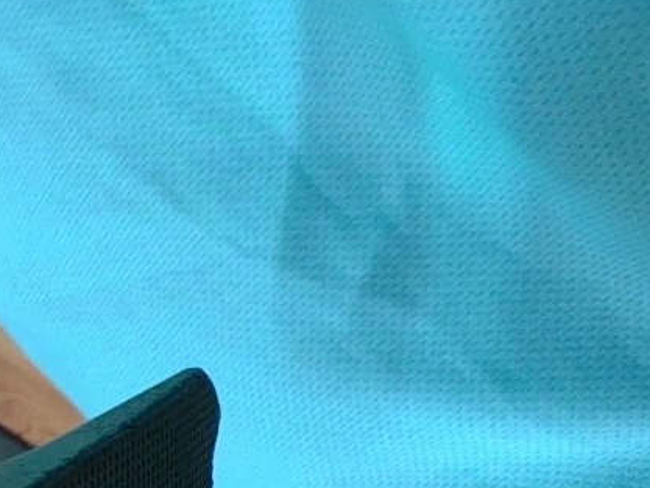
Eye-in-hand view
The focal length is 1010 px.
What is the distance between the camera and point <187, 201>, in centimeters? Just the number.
19.6
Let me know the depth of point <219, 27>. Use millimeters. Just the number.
171
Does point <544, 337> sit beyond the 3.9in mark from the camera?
Yes
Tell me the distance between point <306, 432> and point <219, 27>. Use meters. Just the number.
0.081
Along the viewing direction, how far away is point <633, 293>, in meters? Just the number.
0.138
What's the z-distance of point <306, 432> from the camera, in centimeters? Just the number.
20.4
